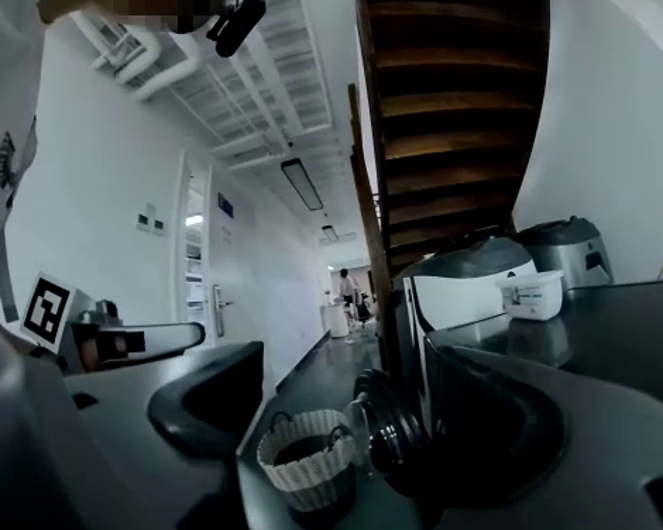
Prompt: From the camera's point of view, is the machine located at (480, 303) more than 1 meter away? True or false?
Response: False

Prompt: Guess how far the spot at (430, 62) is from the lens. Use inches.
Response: Around 30.4 inches.

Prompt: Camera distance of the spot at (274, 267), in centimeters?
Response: I'd say 266.3 centimeters.

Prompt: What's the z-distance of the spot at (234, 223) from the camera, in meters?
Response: Its depth is about 1.710 meters.

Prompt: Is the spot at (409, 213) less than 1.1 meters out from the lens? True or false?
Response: False

